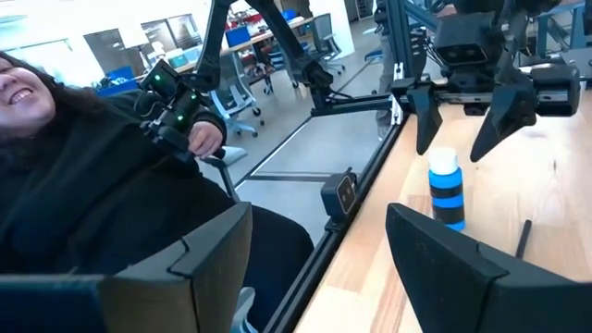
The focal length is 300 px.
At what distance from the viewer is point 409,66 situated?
0.696 meters

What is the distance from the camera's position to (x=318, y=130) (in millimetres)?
3215

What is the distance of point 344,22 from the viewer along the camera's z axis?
4.856m

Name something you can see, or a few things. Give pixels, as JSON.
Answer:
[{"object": "person", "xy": [83, 166]}]

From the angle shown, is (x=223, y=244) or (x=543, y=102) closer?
(x=223, y=244)

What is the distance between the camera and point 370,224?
40.7cm

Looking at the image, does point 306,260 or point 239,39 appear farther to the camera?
point 239,39

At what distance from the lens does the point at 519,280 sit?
0.057 metres

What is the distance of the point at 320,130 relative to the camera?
3.196 m

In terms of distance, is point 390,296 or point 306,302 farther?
point 306,302

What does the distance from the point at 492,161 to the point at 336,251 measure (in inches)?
10.81

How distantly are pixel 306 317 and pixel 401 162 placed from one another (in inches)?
12.63

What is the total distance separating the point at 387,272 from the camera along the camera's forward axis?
1.073ft

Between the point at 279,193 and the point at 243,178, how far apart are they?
1.949ft

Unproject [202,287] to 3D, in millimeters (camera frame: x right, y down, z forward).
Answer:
(-19, 26, 63)

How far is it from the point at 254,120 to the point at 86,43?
2.162 meters

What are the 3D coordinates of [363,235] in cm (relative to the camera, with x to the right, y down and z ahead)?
(9.1, 9.2, 39.1)

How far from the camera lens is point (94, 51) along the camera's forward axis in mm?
3474
